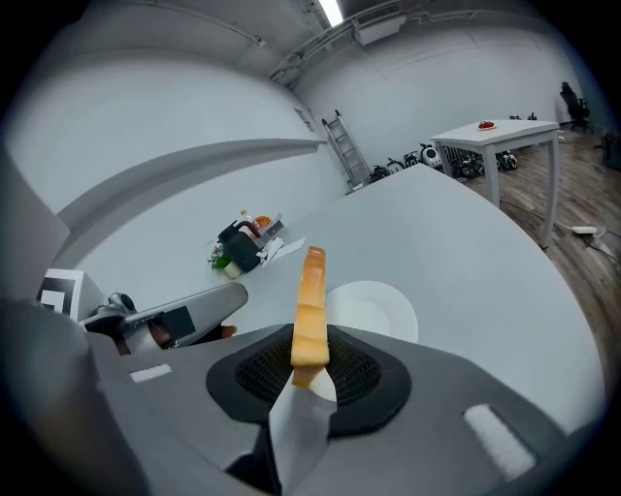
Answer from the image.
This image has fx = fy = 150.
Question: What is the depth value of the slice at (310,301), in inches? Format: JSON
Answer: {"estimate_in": 4.2}

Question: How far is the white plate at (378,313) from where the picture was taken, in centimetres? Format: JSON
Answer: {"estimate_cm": 15.7}

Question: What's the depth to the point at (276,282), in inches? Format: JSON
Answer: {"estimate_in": 15.7}

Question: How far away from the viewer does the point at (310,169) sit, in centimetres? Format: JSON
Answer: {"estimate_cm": 173.7}

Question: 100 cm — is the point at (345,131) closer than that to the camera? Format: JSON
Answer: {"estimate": false}

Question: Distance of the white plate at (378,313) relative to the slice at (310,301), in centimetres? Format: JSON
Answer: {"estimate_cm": 10.3}

